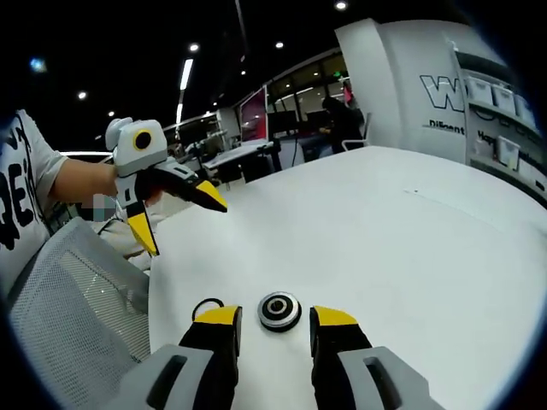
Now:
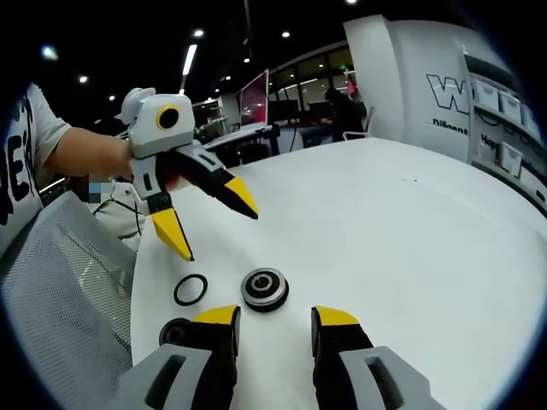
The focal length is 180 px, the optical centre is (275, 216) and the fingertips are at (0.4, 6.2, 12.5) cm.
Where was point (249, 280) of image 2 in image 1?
[266, 304]
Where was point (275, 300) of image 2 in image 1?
[289, 322]
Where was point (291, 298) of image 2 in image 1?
[303, 317]
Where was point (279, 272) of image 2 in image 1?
[292, 295]
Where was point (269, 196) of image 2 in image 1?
[271, 211]
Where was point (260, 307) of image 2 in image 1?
[275, 328]
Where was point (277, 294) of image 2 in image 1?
[291, 316]
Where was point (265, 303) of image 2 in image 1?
[280, 324]
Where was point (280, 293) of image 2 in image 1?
[294, 315]
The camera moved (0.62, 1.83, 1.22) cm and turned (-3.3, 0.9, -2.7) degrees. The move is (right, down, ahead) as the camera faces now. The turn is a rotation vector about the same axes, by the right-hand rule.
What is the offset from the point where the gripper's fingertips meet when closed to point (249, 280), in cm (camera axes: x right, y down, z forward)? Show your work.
Same point in image 1: (266, 304)
Lens distortion: too large to triangulate
Estimated depth ~ 16.2 cm
Right of the camera ~ -2.4 cm
Down from the camera ~ 6.1 cm
Offset = (right, down, depth) - fingertips = (-2.4, 6.1, 16.2) - (0.4, 6.2, 12.5) = (-2.8, -0.1, 3.7) cm
Between the fingers? no
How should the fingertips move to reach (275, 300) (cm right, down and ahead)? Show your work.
Same point in image 1: (289, 322)
Lens distortion: too large to triangulate
Estimated depth ~ 14.3 cm
Right of the camera ~ 0.0 cm
Down from the camera ~ 7.2 cm
Offset = (right, down, depth) - fingertips = (0.0, 7.2, 14.3) - (0.4, 6.2, 12.5) = (-0.4, 1.0, 1.8) cm
Between the fingers? no
